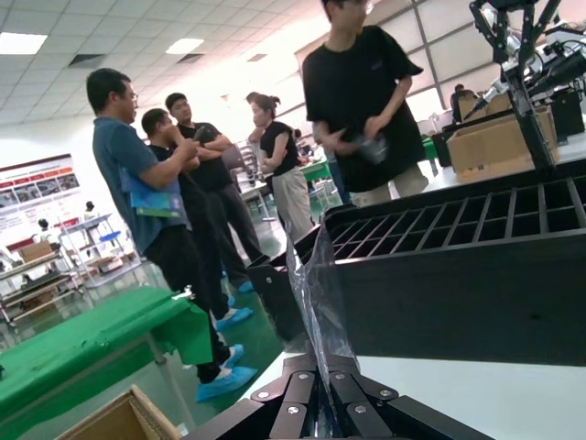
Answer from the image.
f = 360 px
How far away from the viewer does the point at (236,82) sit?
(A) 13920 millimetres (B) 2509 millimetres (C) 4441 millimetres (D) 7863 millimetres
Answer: D
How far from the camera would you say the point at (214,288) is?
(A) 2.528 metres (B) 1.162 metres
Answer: A
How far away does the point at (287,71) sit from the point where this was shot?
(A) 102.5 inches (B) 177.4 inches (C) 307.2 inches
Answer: C
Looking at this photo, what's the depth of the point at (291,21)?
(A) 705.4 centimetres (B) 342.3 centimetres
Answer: A
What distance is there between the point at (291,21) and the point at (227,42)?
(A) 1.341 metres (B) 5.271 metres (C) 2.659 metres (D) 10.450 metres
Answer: A
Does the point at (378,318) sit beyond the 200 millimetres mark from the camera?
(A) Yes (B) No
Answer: A
